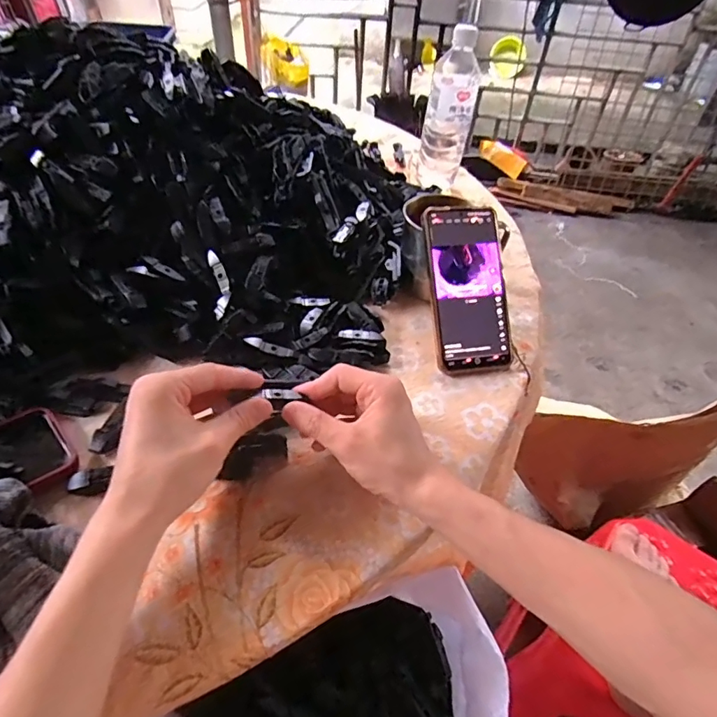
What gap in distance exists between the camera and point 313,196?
0.530 meters

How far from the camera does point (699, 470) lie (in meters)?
1.346

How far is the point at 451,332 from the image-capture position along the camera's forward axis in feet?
1.539

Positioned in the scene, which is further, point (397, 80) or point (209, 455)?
point (397, 80)

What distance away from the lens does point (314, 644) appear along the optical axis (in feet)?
1.571

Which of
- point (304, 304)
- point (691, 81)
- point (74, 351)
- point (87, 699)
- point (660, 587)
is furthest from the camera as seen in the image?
point (691, 81)

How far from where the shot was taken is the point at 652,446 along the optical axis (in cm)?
90.2

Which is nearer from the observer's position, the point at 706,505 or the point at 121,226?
the point at 121,226

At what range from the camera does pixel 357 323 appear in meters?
0.492

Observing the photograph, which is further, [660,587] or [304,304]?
[304,304]

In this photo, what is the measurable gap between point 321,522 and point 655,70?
2.353m

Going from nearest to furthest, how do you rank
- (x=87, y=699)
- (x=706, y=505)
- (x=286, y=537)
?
(x=87, y=699), (x=286, y=537), (x=706, y=505)

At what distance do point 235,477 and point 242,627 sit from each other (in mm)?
108

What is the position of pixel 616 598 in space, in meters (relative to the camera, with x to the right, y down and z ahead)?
(0.147, 0.137, 0.270)

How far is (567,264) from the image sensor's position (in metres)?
1.990

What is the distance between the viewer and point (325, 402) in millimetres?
369

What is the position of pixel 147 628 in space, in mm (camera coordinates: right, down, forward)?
(-133, 170, 299)

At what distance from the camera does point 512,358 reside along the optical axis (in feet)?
1.602

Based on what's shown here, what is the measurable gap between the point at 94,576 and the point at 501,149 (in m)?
2.419

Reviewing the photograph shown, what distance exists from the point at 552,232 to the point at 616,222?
31.8cm

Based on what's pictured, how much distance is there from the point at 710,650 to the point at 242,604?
0.881 feet

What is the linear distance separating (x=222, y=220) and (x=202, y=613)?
13.76 inches

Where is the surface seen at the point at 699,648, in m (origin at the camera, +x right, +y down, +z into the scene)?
(0.179, 0.152, 0.249)
